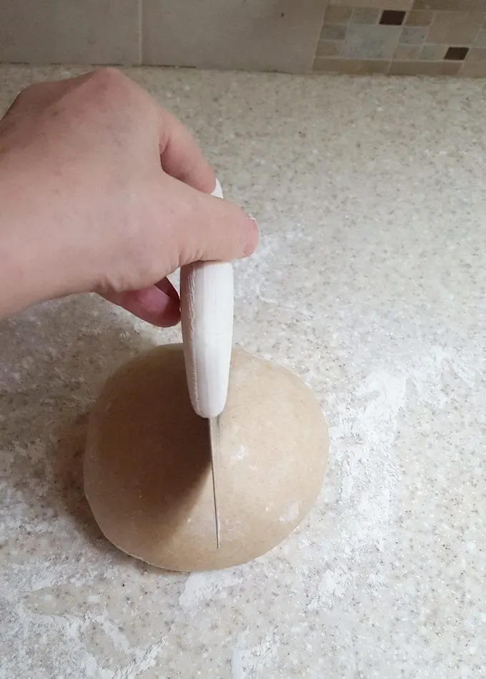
the knife depth estimate - 56.2 cm
depth reading for the metal blade at (214,469) - 59.4 cm
pixel (50,508) observed depth - 68.1 cm
camera-to-round dough at (179,462) distance - 61.3 cm
pixel (209,383) z-depth - 57.3 cm
measured distance the metal blade at (214,469) to the round dough at (179,462) - 2.8 cm
